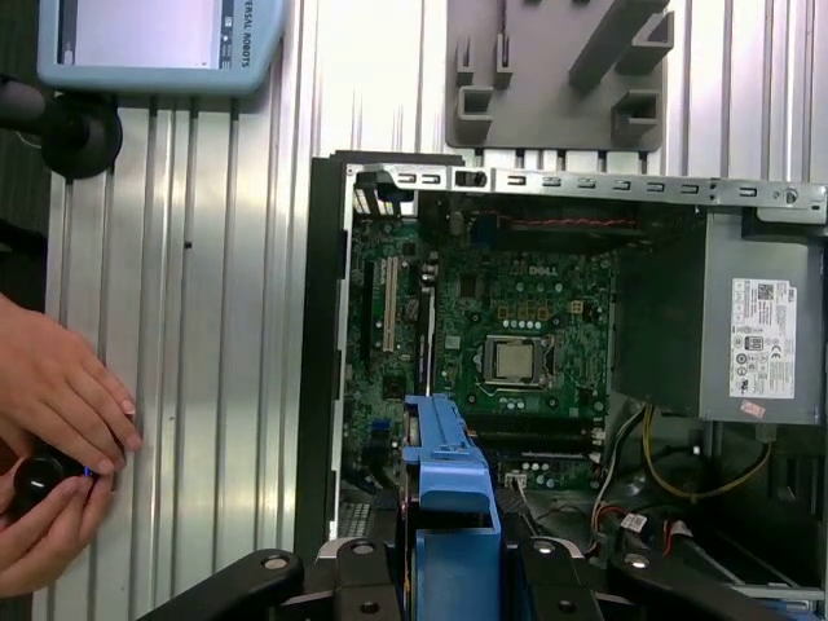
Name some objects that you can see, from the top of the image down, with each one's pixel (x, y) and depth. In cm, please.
light blue tablet: [183, 47], 46.8 cm
green motherboard: [509, 335], 47.6 cm

